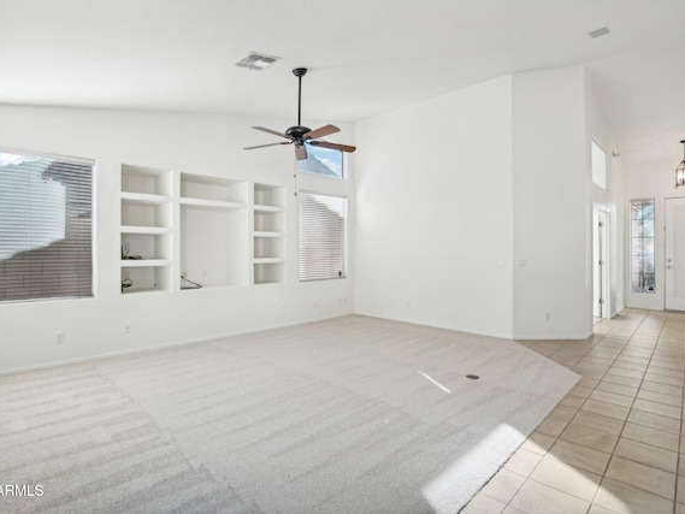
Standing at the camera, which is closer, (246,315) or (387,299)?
(246,315)

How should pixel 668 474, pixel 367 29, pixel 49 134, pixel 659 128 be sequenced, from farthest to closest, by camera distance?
pixel 659 128, pixel 49 134, pixel 367 29, pixel 668 474

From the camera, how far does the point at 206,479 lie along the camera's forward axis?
223 cm

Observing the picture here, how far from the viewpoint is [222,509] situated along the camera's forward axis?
6.47 feet

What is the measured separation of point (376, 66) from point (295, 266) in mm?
3470

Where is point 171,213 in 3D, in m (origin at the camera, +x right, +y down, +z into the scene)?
(-2.34, -0.59, 5.27)

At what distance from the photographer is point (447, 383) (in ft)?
12.4

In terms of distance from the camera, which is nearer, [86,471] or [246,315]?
[86,471]

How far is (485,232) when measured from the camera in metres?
5.83

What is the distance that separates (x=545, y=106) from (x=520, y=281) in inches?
96.9

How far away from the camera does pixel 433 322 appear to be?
6456mm

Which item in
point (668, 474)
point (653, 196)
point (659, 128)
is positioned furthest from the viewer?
point (653, 196)

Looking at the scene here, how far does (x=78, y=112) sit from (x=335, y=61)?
10.0 feet

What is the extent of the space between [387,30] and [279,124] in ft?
10.2

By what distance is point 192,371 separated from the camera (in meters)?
4.17

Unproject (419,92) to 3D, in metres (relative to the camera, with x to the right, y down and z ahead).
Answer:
(1.18, -2.53, 5.90)

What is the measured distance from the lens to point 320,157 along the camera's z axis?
7.33 metres

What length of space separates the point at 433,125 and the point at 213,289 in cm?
437

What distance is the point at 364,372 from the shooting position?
4125mm

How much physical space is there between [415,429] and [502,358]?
2281 millimetres

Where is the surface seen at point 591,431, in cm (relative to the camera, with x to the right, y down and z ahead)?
(181, 127, 280)

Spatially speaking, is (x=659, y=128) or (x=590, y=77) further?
(x=659, y=128)

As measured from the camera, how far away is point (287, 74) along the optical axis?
4429 millimetres
